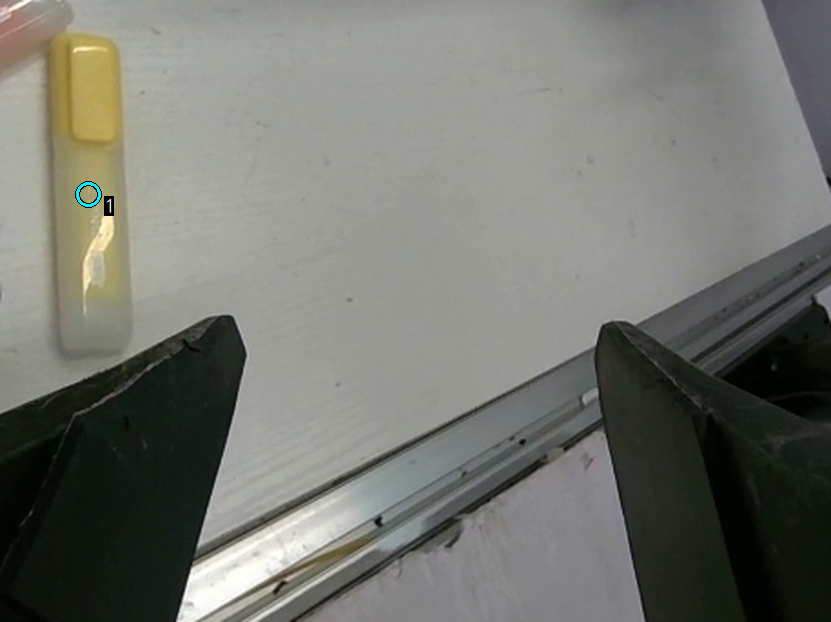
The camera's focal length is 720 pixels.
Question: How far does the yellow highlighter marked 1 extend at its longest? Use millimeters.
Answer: 118 millimetres

